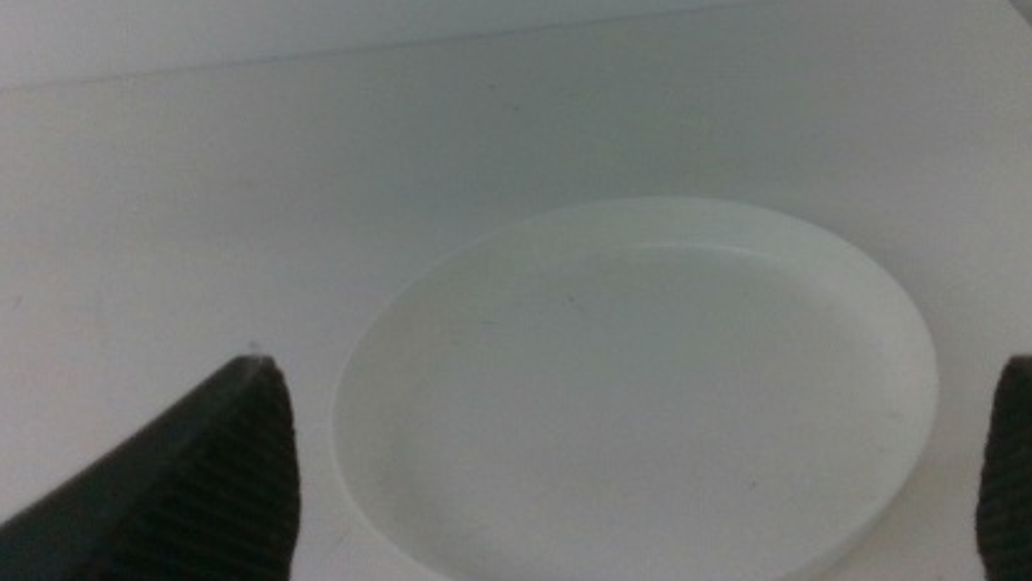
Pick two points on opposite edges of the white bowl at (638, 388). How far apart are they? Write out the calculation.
Physical size ≈ 18.1 cm
Edge pixels: (338, 394), (937, 394)
Apparent size = 937 - 338 = 599 px
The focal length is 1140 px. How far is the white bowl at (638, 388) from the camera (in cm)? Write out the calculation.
Distance = focal length × physical size / apparent size = 1140 × 18.1 / 599 = 34.4 cm
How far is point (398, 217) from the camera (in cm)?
48.6
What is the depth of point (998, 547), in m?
0.115
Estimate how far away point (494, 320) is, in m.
0.402
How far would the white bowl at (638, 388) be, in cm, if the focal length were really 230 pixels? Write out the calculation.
Distance = focal length × physical size / apparent size = 230 × 18.1 / 599 = 6.9 cm
